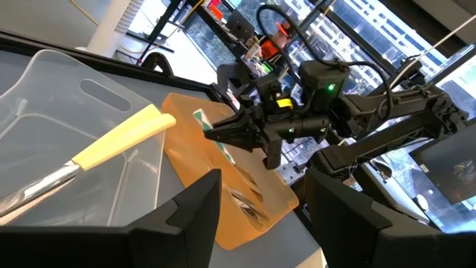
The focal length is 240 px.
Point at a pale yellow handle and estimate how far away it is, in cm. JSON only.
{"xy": [147, 122], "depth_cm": 25.3}
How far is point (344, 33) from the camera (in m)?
3.095
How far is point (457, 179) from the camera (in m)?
0.885
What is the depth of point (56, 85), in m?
0.245
